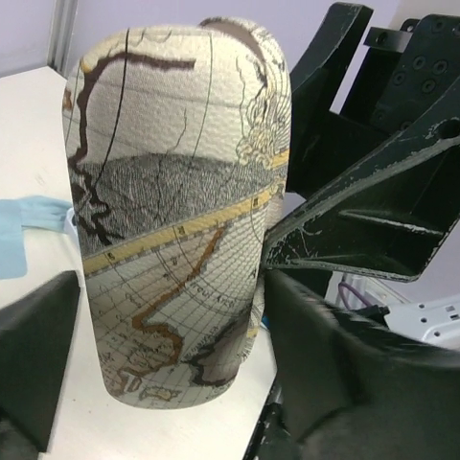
am I lined up on the map-patterned case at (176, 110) to within 0.032 meters
True or false?
false
